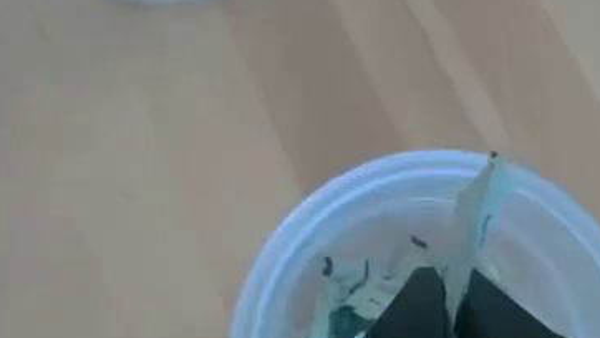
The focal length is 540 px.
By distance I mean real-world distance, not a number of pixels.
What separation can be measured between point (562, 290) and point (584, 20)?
0.16 metres

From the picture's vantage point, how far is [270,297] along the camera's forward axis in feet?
0.45

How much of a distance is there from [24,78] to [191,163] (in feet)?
0.26

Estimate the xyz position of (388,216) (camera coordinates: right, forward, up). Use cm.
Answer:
(2.7, 15.8, -1.4)

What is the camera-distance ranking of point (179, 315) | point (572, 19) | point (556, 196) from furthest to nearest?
point (572, 19), point (179, 315), point (556, 196)

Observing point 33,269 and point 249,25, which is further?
point 249,25

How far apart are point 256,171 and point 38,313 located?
0.10m

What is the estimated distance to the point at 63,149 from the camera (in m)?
0.24

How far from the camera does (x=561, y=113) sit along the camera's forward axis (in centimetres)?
23.4

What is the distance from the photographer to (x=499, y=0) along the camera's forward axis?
25.2 centimetres

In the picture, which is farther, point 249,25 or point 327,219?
point 249,25

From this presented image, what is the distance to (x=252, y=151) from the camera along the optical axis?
0.769ft

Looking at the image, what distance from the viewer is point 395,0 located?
254mm

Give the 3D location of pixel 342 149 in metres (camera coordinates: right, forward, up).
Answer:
(0.019, 0.233, 0.008)

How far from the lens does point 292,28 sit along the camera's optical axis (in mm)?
251

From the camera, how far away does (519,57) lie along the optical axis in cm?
24.3

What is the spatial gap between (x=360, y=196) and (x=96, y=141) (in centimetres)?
13.8

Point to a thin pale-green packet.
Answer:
(479,219)

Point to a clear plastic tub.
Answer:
[279, 285]
